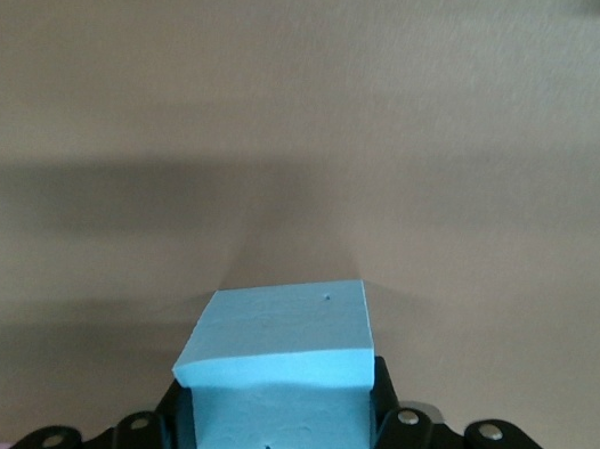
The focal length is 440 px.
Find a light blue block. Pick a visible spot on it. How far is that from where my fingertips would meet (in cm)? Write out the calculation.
Where the fingertips would meet: pixel (285, 376), depth ≈ 16.4 cm
Light blue block: pixel (277, 359), depth ≈ 12.7 cm
Ahead = object depth − fingertip depth = 12.7 − 16.4 = -3.7 cm
Right of the fingertips ≈ 0.0 cm
Down from the fingertips ≈ -1.8 cm
Straight-line distance = √(ahead² + right² + down²) = √((-3.7)² + 0.0² + (-1.8)²) = 4.1 cm
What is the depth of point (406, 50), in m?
0.162
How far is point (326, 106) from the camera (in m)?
0.166
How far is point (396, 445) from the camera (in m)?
0.102
